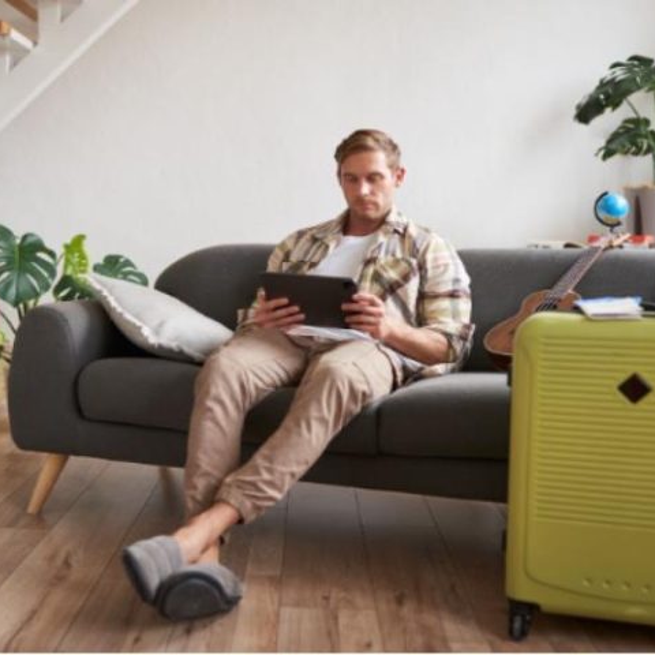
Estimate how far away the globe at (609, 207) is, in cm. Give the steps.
Opposite edges: (611, 190), (611, 229)
Real size ≈ 11.4 cm
Size in the image = 229 − 190 = 39 px
Focal length ≈ 950 px
Depth = focal length × real size ÷ size in the image = 950 × 11.4 ÷ 39 = 277.7 cm
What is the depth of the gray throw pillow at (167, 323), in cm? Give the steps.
Opposite edges: (85, 277), (221, 345)
Real size ≈ 41.0 cm
Size in the image = √((221 − 85)² + (345 − 277)²) = 152 px
Depth = focal length × real size ÷ size in the image = 950 × 41.0 ÷ 152 = 256.2 cm
